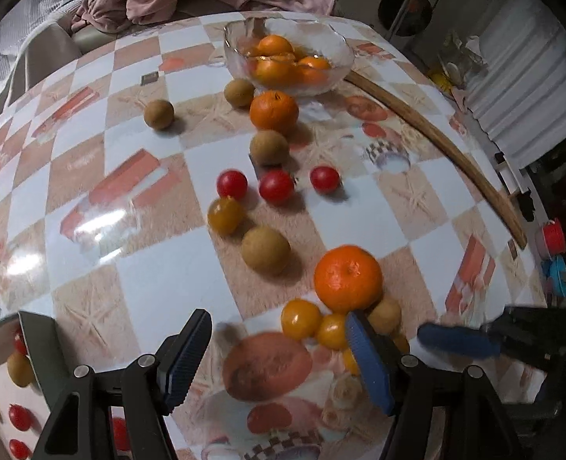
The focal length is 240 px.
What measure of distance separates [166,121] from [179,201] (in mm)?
72

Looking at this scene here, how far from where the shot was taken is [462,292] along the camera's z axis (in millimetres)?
163

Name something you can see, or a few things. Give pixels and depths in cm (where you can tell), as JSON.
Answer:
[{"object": "glass bowl", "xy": [233, 41]}, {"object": "curved wooden stick", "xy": [444, 147], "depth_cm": 21.4}, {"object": "mandarin", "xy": [348, 277], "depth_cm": 11.9}]

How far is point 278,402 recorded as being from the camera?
0.376 ft

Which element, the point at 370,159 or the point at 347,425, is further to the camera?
the point at 370,159

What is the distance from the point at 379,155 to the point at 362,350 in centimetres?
16.7

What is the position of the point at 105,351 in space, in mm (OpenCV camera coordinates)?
(-111, 73, 105)

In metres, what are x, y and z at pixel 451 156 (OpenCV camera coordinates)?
(0.190, -0.087, 0.215)

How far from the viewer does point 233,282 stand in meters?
0.137

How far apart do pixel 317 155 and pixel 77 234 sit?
19.3 centimetres

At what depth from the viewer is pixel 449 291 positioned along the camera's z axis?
16.0 cm

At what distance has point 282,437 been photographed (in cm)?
10.6

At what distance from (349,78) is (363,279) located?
0.231m

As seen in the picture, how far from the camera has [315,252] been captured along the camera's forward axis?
15.2cm

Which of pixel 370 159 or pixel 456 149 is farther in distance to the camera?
pixel 456 149

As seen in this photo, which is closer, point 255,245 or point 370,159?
point 255,245

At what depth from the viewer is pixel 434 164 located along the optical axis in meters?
0.211

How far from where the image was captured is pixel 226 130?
177mm
